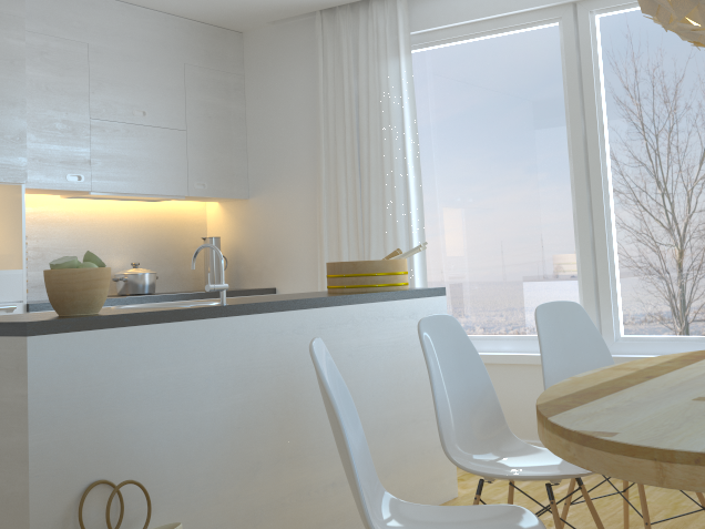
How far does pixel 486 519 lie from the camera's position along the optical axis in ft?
7.83

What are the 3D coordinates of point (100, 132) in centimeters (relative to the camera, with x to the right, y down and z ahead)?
(-144, -75, 551)

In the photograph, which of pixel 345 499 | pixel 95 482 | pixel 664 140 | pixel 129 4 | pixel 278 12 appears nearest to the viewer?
pixel 95 482

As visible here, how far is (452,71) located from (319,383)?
400cm

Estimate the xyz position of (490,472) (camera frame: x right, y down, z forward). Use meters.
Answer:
(0.38, 0.58, 2.84)

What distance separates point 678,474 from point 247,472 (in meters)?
1.92

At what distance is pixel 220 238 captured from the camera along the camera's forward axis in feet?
21.5

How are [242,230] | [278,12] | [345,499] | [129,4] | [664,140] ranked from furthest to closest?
[242,230], [278,12], [129,4], [664,140], [345,499]

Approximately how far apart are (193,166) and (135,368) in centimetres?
333

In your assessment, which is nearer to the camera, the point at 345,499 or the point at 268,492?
the point at 268,492

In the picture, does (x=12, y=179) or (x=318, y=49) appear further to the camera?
(x=318, y=49)

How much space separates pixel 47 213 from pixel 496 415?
340 centimetres

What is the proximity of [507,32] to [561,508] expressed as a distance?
8.80 feet

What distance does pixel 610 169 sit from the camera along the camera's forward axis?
535cm

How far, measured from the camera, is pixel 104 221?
19.8ft

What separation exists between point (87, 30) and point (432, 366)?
11.2 ft

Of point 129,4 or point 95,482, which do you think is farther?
point 129,4

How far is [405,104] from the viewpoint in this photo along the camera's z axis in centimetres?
585

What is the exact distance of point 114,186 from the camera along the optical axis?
5.59 metres

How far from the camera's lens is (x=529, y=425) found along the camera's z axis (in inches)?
219

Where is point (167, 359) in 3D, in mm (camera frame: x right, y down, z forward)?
(-581, 298, 3100)

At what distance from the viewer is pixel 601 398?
94.1 inches

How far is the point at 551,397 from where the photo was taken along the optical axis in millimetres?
2438
